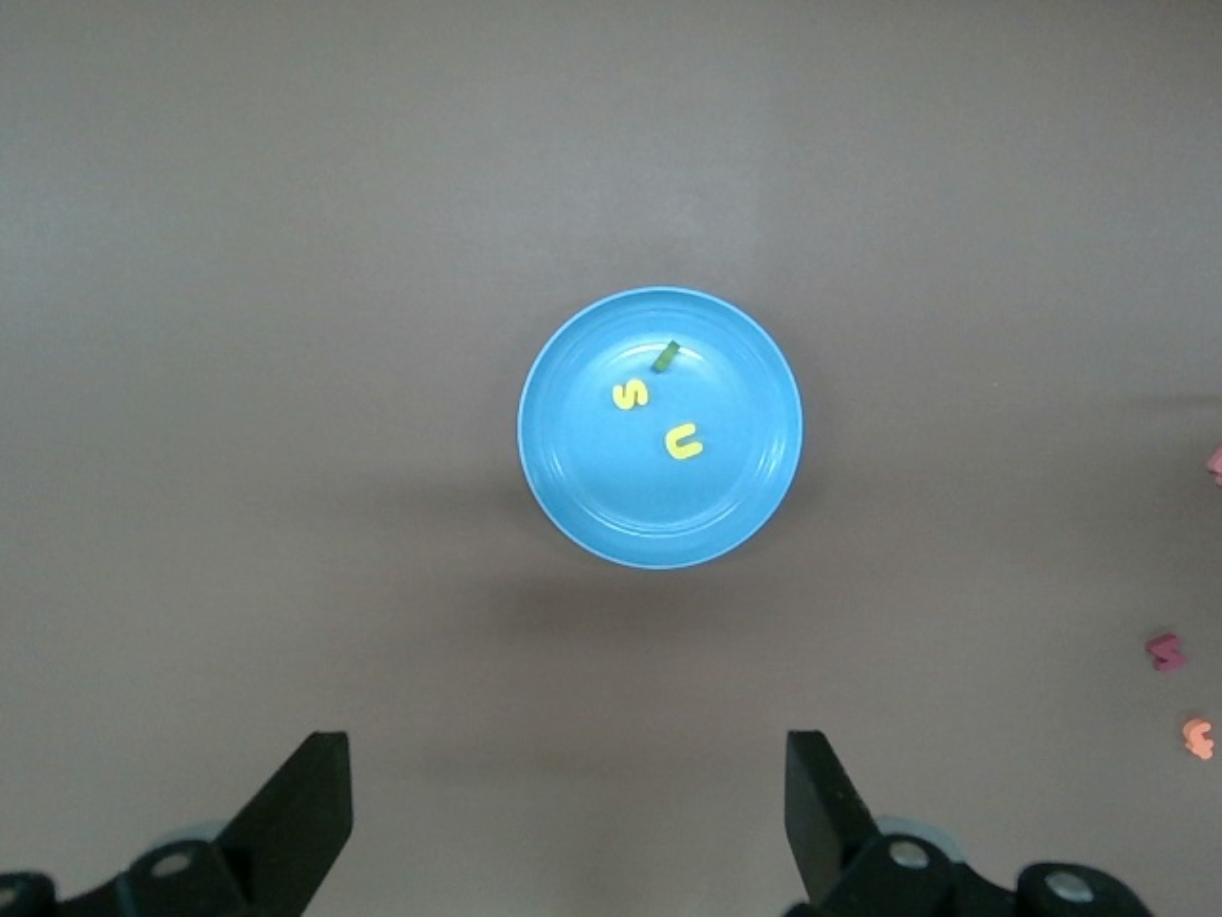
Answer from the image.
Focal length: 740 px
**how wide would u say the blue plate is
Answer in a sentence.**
I'd put it at 19.6 cm.

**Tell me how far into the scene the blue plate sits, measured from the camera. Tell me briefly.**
Roughly 54.0 cm from the viewpoint.

